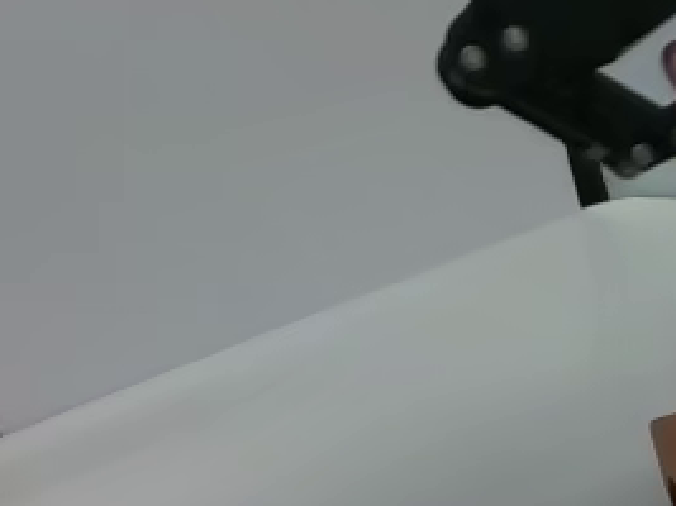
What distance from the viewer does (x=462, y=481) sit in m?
0.583

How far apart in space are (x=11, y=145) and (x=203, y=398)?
180 mm

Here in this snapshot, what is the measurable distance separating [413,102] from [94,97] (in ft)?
0.660

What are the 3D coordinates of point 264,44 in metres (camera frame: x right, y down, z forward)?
(-0.044, -0.124, 0.908)

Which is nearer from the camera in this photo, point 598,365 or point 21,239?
point 598,365

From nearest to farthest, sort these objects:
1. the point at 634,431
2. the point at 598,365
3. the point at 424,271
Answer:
the point at 634,431 → the point at 598,365 → the point at 424,271

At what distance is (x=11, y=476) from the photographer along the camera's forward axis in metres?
0.778

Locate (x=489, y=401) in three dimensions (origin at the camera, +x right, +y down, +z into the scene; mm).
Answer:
(66, 65, 672)

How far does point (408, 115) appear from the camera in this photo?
952 millimetres

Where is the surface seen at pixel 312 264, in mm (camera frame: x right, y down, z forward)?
(-15, 7, 936)

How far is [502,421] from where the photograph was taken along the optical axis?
25.19 inches

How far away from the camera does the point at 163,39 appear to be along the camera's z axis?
884 mm

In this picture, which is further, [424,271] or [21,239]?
[424,271]

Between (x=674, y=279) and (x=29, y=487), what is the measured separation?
1.097 feet

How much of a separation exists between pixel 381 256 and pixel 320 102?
0.105m

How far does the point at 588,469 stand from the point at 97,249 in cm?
40.5

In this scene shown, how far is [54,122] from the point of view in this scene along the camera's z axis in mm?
865

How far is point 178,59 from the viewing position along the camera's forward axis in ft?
2.915

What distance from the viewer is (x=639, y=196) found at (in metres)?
1.001

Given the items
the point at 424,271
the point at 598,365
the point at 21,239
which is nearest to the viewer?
the point at 598,365

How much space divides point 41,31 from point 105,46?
0.036 meters

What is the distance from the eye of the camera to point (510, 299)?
2.740 feet

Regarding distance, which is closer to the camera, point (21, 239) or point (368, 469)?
point (368, 469)
